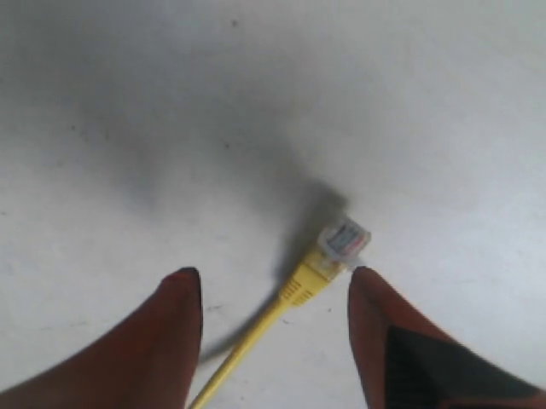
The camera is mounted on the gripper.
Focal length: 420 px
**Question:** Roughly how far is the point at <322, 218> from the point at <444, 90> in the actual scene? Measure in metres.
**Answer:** ~0.058 metres

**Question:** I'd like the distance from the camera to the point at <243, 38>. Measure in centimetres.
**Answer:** ~13.8 centimetres

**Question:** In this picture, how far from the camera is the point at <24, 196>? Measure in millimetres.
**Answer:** ~166 millimetres

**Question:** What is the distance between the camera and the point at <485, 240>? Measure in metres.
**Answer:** ~0.146 metres

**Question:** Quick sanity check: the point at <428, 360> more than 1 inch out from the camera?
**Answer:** yes

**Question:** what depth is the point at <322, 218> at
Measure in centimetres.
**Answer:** ~15.2 centimetres

